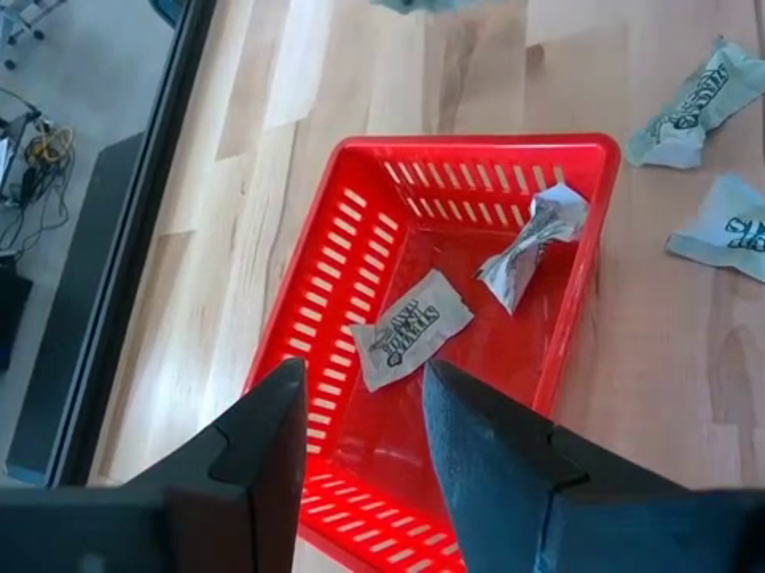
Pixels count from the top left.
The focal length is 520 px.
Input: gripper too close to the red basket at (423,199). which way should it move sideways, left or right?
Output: left
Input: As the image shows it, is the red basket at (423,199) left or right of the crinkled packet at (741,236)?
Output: left
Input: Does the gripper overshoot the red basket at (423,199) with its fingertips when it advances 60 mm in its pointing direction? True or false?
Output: False.
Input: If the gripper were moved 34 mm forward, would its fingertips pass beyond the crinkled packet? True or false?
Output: False.
